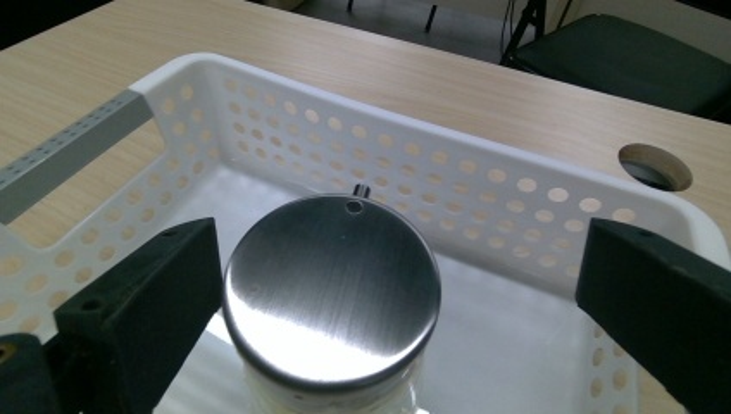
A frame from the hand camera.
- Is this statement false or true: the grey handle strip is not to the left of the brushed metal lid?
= false
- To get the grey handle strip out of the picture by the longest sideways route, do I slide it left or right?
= right
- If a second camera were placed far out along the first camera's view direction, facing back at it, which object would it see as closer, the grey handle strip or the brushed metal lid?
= the grey handle strip
